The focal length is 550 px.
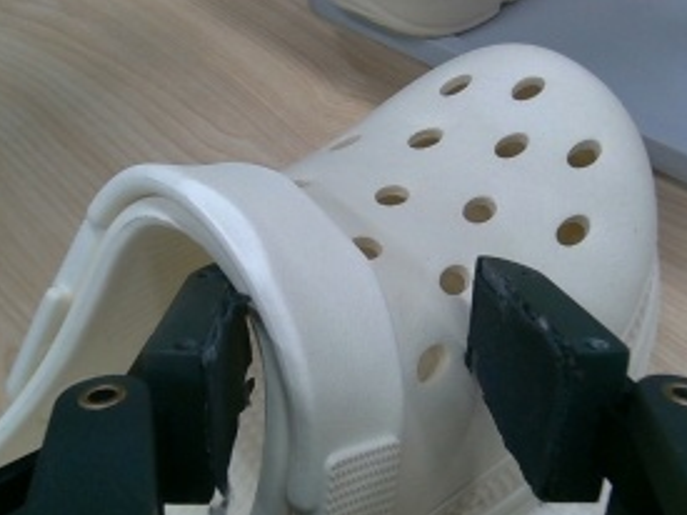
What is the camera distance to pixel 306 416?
7.7cm

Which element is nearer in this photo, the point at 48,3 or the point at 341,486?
the point at 341,486

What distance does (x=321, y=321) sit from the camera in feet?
0.263

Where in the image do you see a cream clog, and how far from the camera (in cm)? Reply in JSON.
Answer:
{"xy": [485, 161], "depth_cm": 11.8}

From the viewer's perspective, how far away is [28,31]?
317 millimetres

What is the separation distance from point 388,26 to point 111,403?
216mm

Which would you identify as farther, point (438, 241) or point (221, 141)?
point (221, 141)

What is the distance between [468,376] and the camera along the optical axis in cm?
9.8

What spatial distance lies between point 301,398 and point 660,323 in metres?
0.144

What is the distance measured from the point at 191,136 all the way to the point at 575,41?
17.2 cm

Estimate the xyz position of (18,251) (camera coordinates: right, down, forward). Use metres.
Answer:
(-0.141, -0.003, 0.228)

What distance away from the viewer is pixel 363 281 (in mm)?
85

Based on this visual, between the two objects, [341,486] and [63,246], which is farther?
[63,246]

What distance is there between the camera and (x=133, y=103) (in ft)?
0.879

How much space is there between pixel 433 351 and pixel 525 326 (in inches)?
0.82

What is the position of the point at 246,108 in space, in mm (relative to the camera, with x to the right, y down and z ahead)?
(-46, -69, 254)

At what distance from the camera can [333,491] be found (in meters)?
0.079

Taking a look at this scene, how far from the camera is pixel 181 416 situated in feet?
0.227
